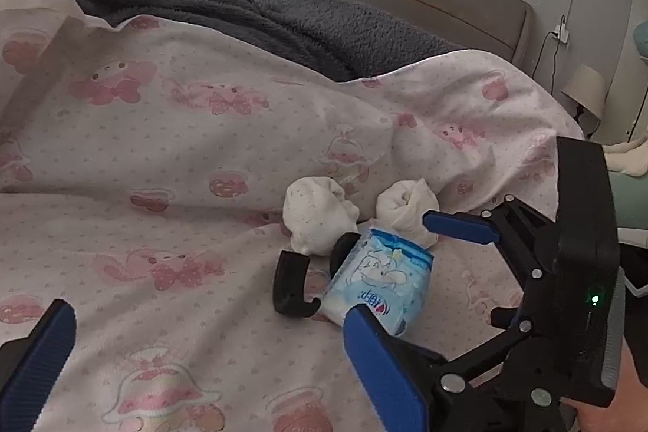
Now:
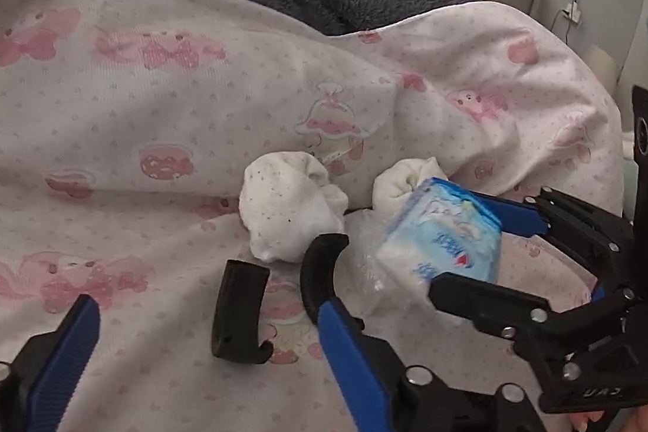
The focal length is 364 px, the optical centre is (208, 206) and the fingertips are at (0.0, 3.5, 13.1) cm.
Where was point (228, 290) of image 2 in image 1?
[282, 272]
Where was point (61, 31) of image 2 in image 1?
[142, 80]
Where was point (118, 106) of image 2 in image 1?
[194, 142]
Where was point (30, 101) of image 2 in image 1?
[124, 134]
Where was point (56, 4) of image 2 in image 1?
[133, 55]
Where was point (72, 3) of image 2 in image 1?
[145, 56]
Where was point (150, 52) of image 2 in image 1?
[214, 101]
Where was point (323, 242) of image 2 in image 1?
[347, 238]
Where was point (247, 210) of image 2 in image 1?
[290, 217]
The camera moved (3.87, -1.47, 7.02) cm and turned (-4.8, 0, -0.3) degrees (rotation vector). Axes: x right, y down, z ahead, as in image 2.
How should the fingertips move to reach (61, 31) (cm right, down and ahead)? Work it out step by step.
Match in image 1: (142, 80)
Lens distortion: too large to triangulate
Estimated depth ≈ 19.0 cm
Right of the camera ≈ -8.9 cm
Down from the camera ≈ -10.7 cm
From the fingertips = (right, down, depth) − fingertips = (-8.9, -10.7, 19.0) − (0.0, 3.5, 13.1) = (-8.9, -14.2, 5.9) cm
Between the fingers? no
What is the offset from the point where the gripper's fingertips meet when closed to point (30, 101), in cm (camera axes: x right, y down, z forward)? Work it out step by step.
Match in image 1: (124, 134)
Lens distortion: too large to triangulate
Estimated depth ≈ 18.0 cm
Right of the camera ≈ -9.9 cm
Down from the camera ≈ -5.9 cm
From the fingertips = (right, down, depth) − fingertips = (-9.9, -5.9, 18.0) − (0.0, 3.5, 13.1) = (-9.9, -9.4, 4.9) cm
Between the fingers? no
